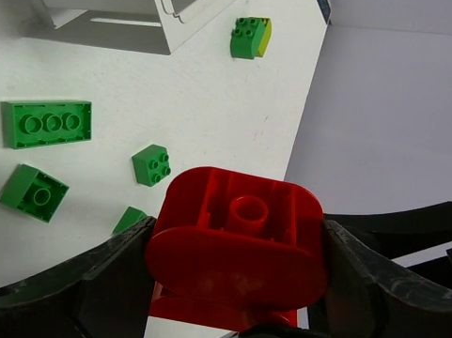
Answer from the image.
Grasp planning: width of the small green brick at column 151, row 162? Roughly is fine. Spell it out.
thirty-five millimetres
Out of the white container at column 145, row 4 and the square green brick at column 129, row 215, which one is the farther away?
the square green brick
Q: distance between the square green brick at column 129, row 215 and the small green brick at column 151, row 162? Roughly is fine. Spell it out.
sixty-one millimetres
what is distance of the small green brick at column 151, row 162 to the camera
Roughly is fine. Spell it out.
three hundred sixty-eight millimetres
